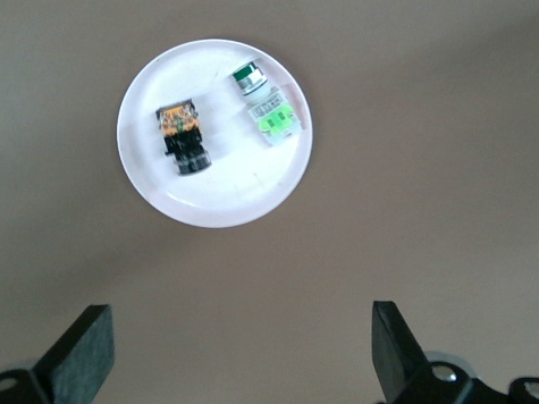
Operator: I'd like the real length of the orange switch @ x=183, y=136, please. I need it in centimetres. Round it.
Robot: 7 cm
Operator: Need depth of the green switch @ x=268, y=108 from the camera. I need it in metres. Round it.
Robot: 0.41 m
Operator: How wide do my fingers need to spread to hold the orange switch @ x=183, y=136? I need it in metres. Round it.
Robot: 0.03 m
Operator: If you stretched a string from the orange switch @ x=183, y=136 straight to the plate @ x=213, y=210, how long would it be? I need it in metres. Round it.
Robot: 0.09 m
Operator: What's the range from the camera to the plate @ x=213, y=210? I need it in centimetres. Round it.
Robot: 45 cm
